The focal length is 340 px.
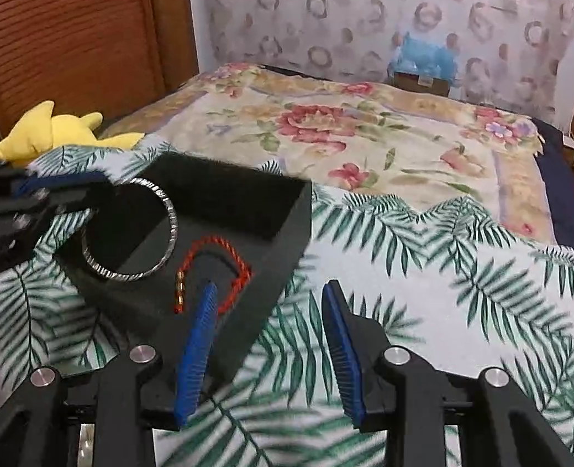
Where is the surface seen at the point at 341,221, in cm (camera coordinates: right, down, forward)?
(4.4, -0.9, 27.6)

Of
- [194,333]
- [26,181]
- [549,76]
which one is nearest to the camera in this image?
[194,333]

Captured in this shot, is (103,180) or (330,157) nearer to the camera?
(103,180)

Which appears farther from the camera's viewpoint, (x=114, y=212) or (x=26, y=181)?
(x=114, y=212)

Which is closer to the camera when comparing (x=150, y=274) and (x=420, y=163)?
(x=150, y=274)

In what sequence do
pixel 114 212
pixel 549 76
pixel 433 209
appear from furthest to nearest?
pixel 549 76 → pixel 433 209 → pixel 114 212

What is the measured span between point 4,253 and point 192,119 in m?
1.004

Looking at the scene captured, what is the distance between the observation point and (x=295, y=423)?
0.165 meters

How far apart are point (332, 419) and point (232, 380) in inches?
2.40

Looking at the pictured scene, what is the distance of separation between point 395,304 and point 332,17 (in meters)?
1.931

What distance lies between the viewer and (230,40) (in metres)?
1.980

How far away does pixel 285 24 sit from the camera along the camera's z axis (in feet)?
5.841

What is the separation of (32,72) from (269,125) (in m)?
0.769

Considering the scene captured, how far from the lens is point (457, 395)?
0.232 ft

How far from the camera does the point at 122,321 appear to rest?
7.46 inches

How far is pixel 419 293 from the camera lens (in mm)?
222

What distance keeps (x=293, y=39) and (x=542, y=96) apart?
5.030ft

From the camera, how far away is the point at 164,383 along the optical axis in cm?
7.2

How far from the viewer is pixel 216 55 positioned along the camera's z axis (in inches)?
82.46

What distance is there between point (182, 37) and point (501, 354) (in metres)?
2.357

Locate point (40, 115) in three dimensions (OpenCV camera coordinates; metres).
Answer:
(-0.532, -0.245, 0.561)

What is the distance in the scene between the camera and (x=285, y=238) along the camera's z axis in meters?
0.197

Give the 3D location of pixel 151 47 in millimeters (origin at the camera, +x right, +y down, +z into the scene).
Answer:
(-532, -726, 1117)
